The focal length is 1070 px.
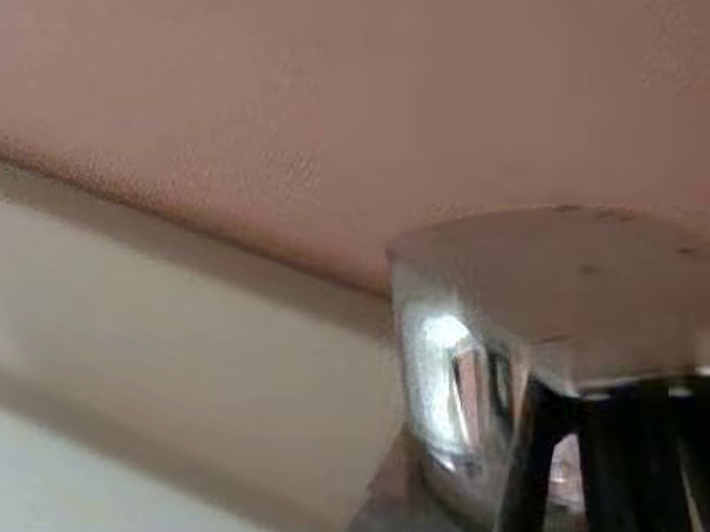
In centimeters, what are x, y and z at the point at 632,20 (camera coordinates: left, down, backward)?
(-4.7, -4.1, -17.9)

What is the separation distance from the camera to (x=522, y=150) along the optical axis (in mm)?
207

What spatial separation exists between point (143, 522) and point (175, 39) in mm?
136

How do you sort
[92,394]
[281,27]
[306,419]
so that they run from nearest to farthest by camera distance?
[281,27]
[306,419]
[92,394]

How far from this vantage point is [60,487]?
1.056 ft

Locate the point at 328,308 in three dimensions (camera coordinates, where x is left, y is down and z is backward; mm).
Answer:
(5, 10, -253)

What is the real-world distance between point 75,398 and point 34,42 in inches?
4.43

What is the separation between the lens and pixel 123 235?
0.28m

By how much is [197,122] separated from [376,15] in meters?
0.06

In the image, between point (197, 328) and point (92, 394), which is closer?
point (197, 328)

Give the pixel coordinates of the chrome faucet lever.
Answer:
[619, 303]

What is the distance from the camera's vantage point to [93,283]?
30.1 centimetres

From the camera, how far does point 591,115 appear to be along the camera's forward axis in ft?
0.64

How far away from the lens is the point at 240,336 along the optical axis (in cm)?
27.5

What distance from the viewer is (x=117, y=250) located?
0.29m

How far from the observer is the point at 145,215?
0.932ft

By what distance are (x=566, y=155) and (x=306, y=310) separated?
0.08 metres
